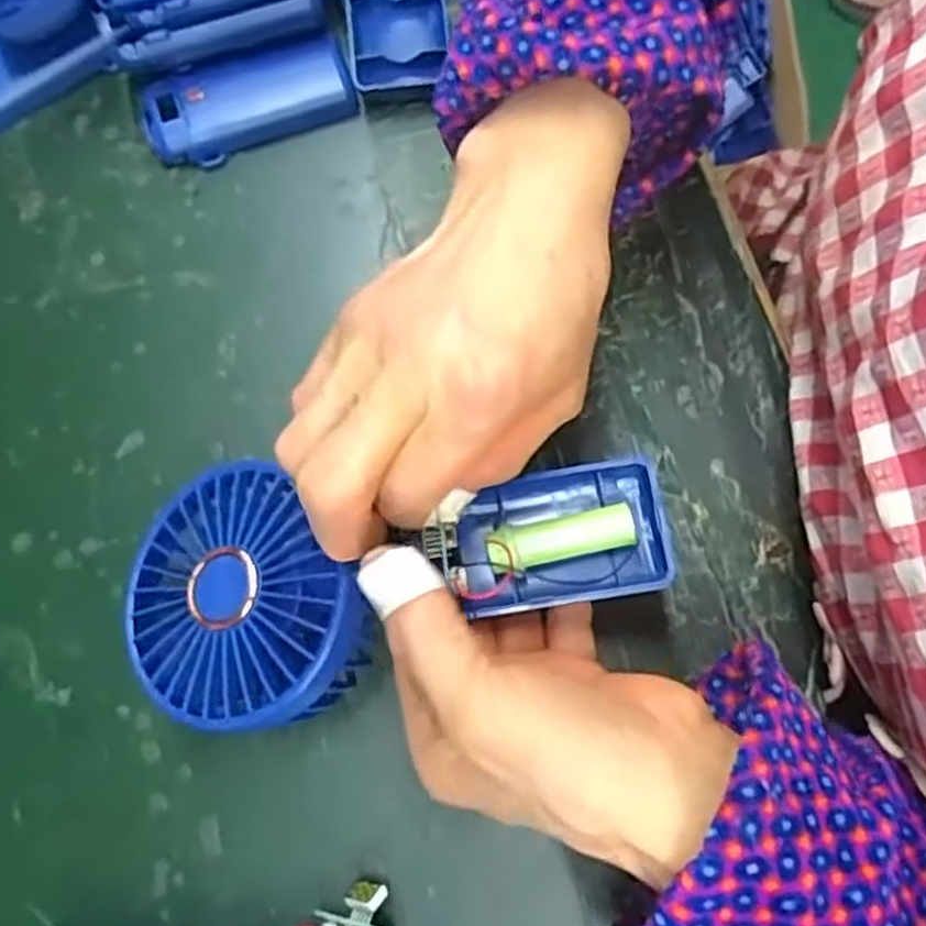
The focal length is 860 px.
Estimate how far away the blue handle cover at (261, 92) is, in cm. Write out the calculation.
Opposite edges: (145, 135), (349, 73)
Actual size ~ 9.7 cm
Size in the image = sqrt((349 - 145)**2 + (135 - 73)**2) = 213 px
Distance from the camera = focal length * actual size / size in the image = 860 * 9.7 / 213 = 39.2 cm
